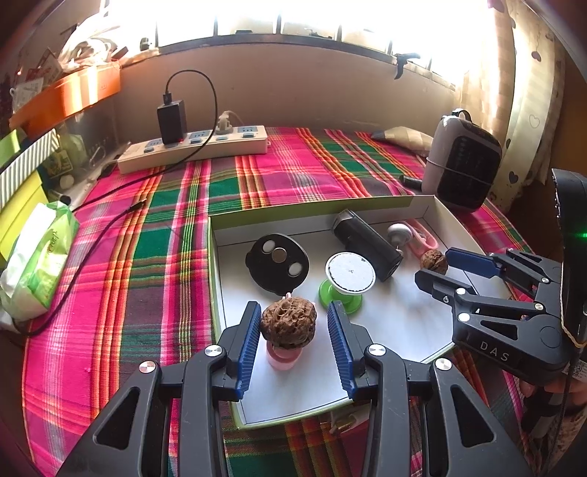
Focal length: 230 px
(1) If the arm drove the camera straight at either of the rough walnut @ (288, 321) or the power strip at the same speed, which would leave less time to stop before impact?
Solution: the rough walnut
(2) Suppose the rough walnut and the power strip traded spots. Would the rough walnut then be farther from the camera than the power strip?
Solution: yes
